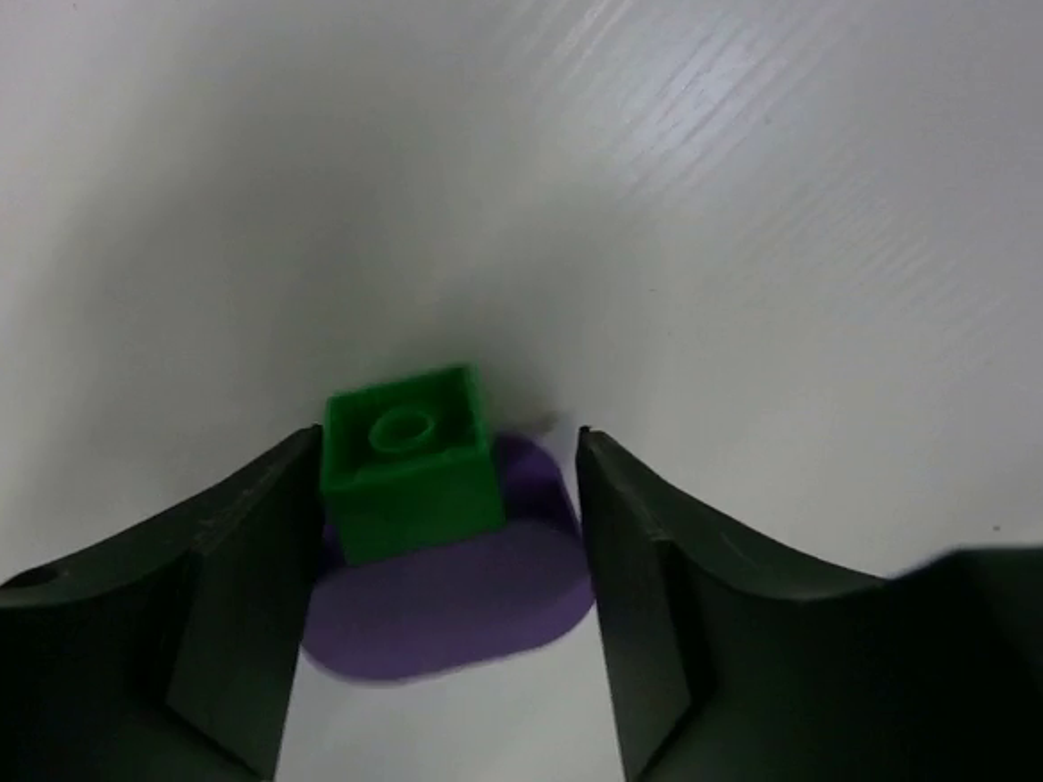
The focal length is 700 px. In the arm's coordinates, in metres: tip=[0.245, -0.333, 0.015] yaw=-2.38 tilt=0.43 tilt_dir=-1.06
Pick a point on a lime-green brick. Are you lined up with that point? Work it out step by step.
Lime-green brick: pixel (409, 482)
Where the gripper would land: (450, 441)
Error right in the picture ≈ -0.009 m
Error up in the picture ≈ 0.010 m, ignoring height (the point only appears below the landing spot because of the viewpoint)
Picture right, in the arm's axes = (cos(yaw), sin(yaw)) = (cos(-2.38), sin(-2.38)) = (-0.724, -0.690)
Picture up, in the arm's axes = (-sin(yaw), cos(yaw)) = (0.690, -0.724)
Move = error right · picture right + error up · picture up = -0.009 · (-0.724, -0.690) + 0.010 · (0.690, -0.724) = (0.013, -0.001) m
Target = tip + move = (0.245, -0.333) + (0.013, -0.001) = (0.258, -0.334) m
Length of the move = √(0.013² + (-0.001)²) = 0.013 m
Lined up (within 0.02 m)? 0.013 < 0.02, so yes
